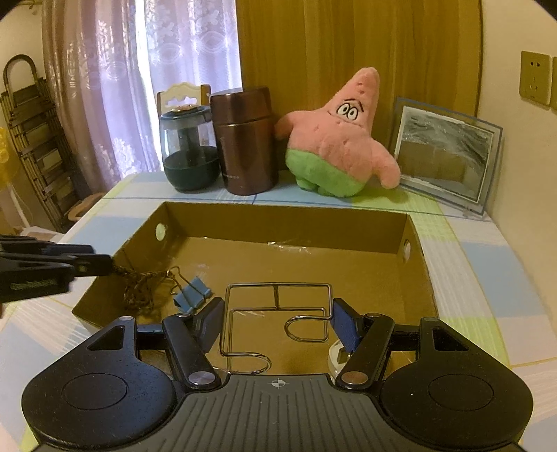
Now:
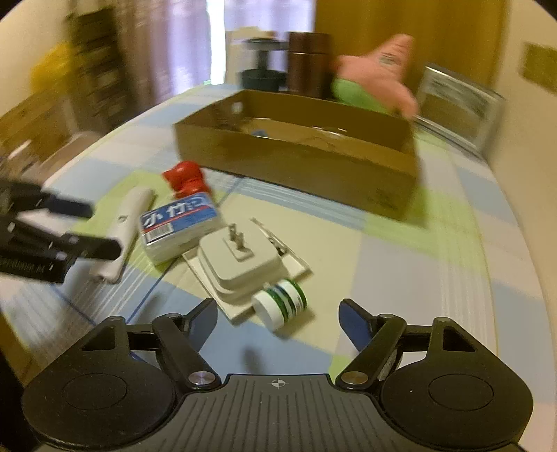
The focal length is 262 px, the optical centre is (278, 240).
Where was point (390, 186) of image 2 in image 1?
hidden
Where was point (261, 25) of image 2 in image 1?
[193, 79]
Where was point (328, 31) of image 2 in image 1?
[267, 82]
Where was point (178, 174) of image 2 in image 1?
hidden
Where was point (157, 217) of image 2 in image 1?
out of view
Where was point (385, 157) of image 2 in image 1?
[377, 274]
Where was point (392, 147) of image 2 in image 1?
[382, 250]
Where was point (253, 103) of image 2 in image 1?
[181, 220]
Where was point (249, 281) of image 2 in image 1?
out of view
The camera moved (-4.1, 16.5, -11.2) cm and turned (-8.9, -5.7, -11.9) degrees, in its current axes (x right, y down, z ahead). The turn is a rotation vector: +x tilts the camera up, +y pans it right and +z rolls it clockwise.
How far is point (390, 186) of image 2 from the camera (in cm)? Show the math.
Same point in image 1: hidden, so can't triangulate
Depth by eye ≈ 26.8 cm
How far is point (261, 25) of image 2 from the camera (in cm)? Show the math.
Same point in image 1: (193, 79)
Lens distortion: too large to triangulate
Depth by eye ≈ 113.8 cm
